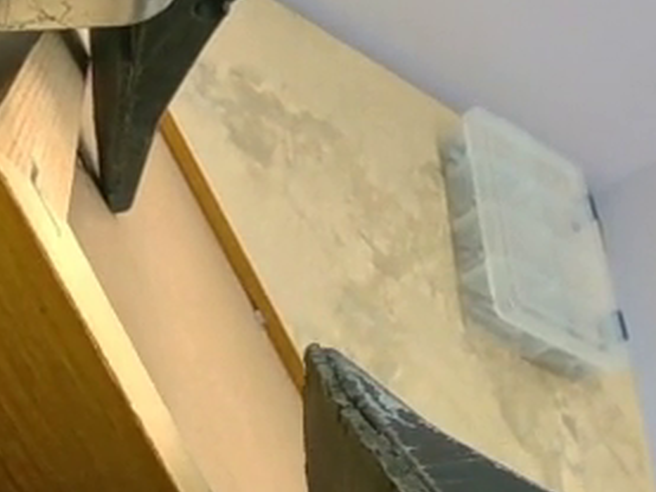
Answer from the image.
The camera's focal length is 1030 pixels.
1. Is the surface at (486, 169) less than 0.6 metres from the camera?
Nope
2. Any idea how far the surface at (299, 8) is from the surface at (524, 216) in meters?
About 0.248 metres
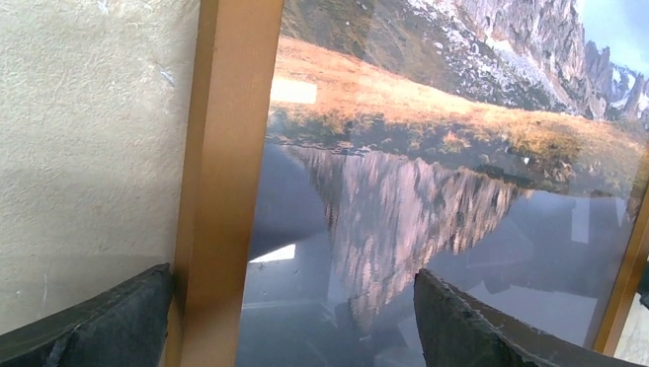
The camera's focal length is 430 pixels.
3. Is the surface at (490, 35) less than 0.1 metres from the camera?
Nope
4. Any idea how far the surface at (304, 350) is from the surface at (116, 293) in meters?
About 0.100 metres
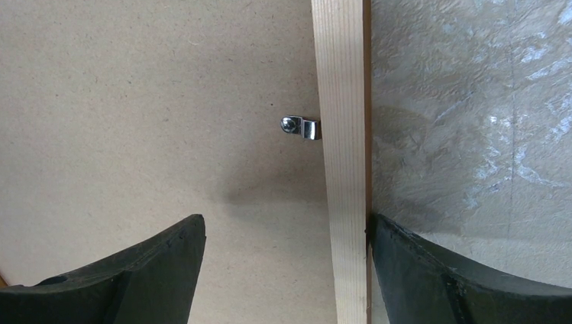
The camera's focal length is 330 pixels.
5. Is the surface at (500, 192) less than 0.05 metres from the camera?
Nope
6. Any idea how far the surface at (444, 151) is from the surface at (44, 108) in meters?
About 0.193 metres
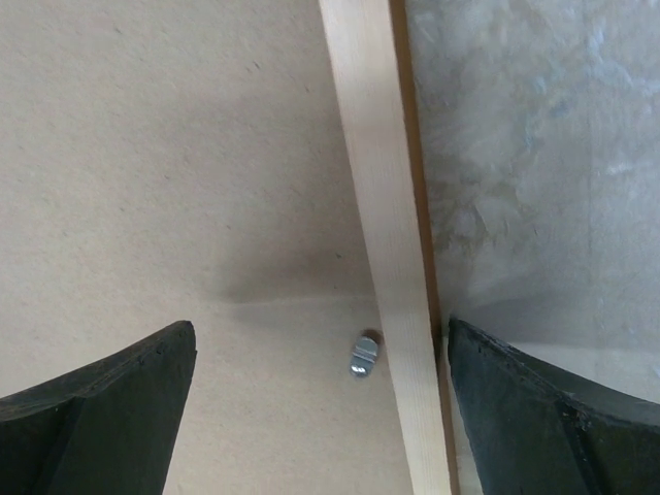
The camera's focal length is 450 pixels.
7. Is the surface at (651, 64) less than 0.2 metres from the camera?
Yep
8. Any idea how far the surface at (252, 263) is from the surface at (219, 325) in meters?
About 0.039 metres
